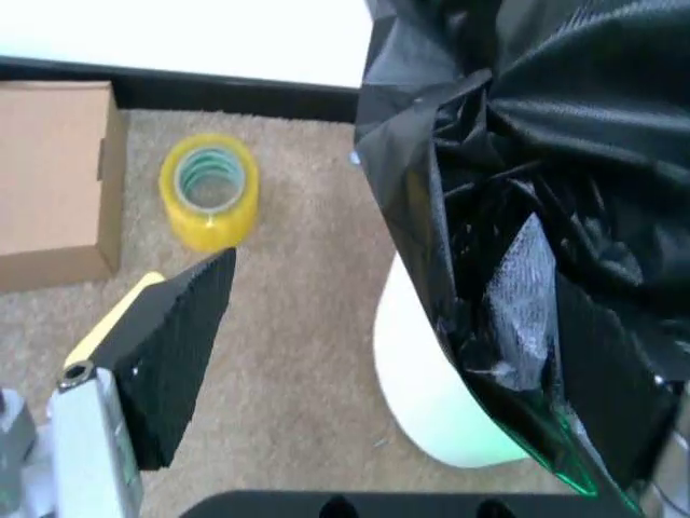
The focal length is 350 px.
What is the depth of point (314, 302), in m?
0.456
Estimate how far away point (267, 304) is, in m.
0.444
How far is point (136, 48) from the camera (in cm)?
45.7
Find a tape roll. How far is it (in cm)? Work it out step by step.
Pixel: (217, 226)
Endpoints: (165, 204), (259, 178)
Apparent size = √((259 - 165)² + (204 - 178)²) = 98 px
Physical size ≈ 11.7 cm
Distance = focal length · physical size / apparent size = 350 · 11.7 / 98 = 41.8 cm
